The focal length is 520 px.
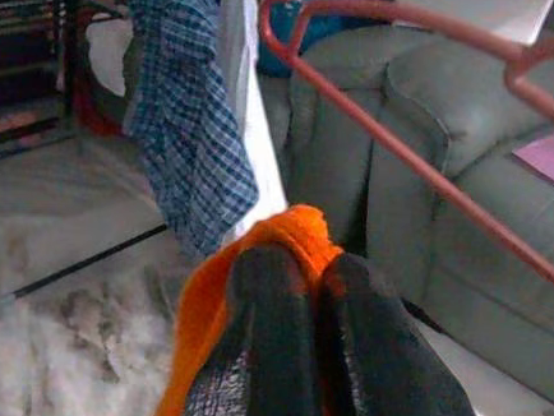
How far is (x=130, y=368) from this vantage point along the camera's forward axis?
0.993m

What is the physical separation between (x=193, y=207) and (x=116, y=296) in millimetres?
529

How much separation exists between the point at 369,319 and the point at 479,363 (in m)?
1.158

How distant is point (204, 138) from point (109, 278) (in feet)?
2.146

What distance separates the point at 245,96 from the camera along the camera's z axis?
79.8 cm

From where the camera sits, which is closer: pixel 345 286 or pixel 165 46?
pixel 345 286

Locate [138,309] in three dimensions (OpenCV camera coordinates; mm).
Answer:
(-308, 226, 1126)

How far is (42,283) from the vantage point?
1143mm

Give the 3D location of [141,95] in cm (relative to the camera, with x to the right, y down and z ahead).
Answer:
(-20.7, -17.0, 78.7)

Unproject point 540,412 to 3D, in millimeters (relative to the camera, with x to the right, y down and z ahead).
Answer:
(525, 409, 1004)

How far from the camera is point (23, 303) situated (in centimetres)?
111.4

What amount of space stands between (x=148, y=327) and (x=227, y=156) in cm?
56.2

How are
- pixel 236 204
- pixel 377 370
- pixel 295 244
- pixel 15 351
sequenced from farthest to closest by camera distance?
pixel 15 351 > pixel 236 204 > pixel 295 244 > pixel 377 370

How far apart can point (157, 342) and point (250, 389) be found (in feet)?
3.462

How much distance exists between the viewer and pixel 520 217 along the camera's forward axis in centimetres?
87.1

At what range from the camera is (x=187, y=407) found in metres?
0.063

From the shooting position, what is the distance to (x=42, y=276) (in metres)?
1.185

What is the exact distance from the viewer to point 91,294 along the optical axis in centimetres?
115.2

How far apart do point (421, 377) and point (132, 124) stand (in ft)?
2.669

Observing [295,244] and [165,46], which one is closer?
[295,244]

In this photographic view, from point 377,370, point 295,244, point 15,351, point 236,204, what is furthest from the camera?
point 15,351

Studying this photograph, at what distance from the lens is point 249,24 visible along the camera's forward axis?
790 mm
